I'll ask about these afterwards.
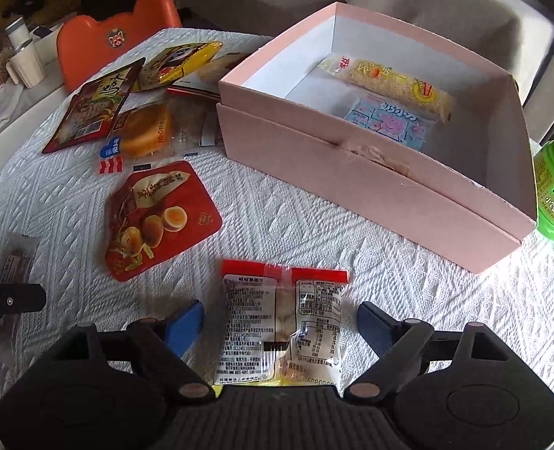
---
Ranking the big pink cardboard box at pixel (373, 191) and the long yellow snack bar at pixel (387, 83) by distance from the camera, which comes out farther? the long yellow snack bar
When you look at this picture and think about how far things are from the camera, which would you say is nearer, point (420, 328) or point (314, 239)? point (420, 328)
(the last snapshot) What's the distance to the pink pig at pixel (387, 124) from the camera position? 21.2 cm
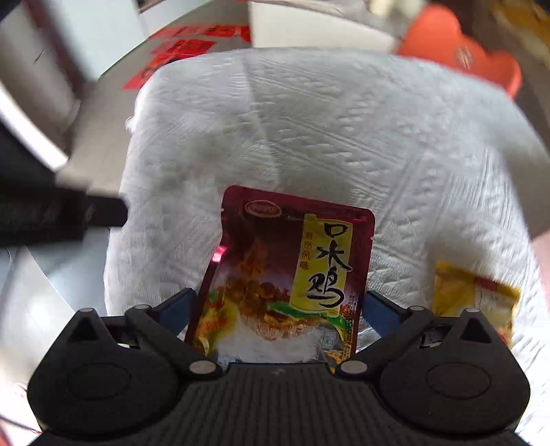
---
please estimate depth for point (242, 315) 12.9 cm
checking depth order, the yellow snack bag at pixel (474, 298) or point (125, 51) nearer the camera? the yellow snack bag at pixel (474, 298)
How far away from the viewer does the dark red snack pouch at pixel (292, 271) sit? 13.4 cm
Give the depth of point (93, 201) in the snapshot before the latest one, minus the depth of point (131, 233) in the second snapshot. 3.2 cm
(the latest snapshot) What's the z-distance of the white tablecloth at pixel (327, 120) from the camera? 20.0 cm
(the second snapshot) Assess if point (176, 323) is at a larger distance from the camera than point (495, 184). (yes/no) no
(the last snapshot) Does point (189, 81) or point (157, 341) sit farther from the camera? point (189, 81)
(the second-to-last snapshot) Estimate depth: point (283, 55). 20.1 cm
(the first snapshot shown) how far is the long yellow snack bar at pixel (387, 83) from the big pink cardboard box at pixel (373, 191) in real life 13.7 cm
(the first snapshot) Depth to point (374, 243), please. 17.7 cm
